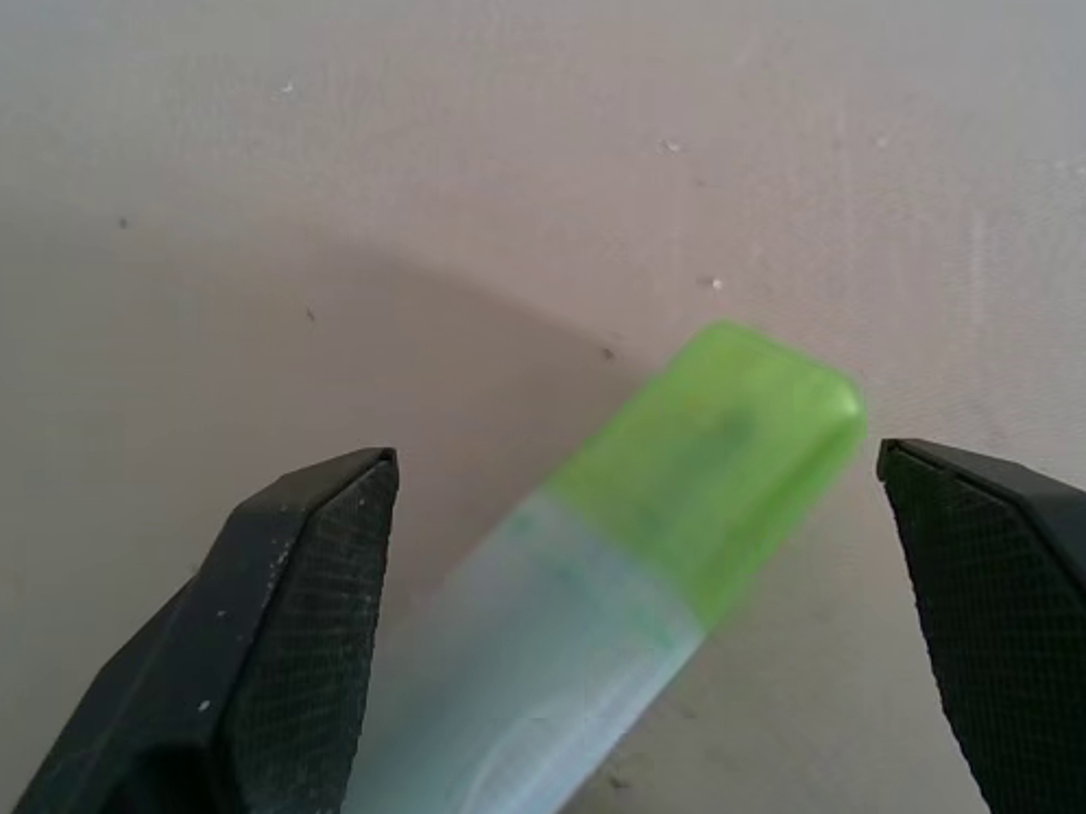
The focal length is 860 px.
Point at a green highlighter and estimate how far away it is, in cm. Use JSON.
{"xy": [563, 627], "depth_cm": 9.3}
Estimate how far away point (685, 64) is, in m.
0.158
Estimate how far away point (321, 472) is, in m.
0.087
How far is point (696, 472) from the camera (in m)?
0.100
